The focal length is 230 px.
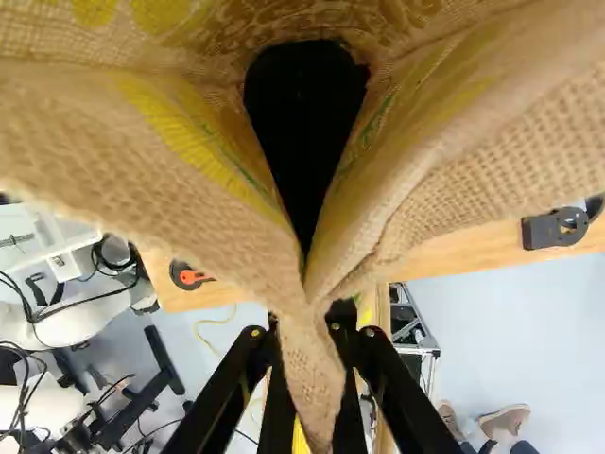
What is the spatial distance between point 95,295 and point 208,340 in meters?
1.058

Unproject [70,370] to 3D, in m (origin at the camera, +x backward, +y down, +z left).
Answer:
(-1.954, 1.225, 2.168)

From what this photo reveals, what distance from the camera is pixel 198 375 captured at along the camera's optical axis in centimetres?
165.7

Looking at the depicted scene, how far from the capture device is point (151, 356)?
1703 millimetres

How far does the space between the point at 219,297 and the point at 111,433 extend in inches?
60.88

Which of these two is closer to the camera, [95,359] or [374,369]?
[374,369]

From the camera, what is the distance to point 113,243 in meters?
0.884

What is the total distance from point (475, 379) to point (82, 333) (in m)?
1.870

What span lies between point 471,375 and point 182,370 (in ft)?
6.434

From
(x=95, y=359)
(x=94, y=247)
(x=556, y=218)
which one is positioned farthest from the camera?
(x=95, y=359)

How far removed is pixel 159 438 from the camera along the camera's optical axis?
1.921 meters

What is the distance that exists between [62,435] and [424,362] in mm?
1025

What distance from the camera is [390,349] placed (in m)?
0.112

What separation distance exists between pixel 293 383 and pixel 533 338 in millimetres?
1756

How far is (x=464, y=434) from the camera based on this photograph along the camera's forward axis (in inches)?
56.18

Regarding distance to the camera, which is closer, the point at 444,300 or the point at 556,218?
the point at 556,218

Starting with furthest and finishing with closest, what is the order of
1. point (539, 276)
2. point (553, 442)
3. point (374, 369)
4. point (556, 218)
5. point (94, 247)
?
point (553, 442)
point (539, 276)
point (94, 247)
point (556, 218)
point (374, 369)

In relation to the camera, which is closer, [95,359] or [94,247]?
[94,247]

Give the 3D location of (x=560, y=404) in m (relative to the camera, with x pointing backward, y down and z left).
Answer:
(-1.275, 1.028, -1.519)

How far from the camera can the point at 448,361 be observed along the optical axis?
4.334ft

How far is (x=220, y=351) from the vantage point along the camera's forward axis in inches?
61.45

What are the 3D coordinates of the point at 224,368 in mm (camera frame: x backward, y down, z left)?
(-104, 62, 40)

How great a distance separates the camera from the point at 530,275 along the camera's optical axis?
1.128 metres
